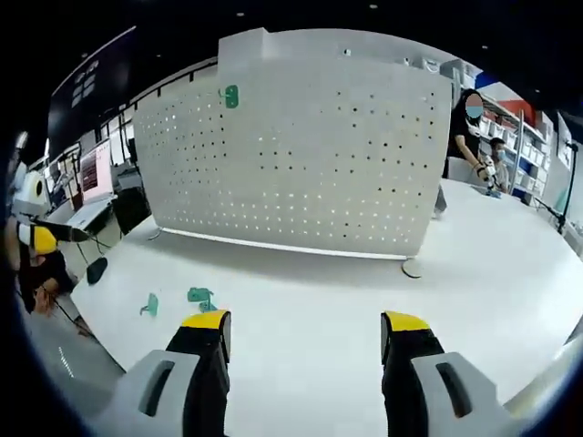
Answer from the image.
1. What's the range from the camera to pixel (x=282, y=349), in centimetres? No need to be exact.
22 cm
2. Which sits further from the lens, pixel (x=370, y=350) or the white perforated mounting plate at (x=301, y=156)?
the white perforated mounting plate at (x=301, y=156)
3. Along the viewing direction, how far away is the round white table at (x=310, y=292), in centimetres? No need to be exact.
31 cm
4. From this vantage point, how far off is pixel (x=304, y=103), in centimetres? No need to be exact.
26 cm
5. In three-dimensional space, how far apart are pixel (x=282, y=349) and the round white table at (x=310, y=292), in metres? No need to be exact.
0.11 m
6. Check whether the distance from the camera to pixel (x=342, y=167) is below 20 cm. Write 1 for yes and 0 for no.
0
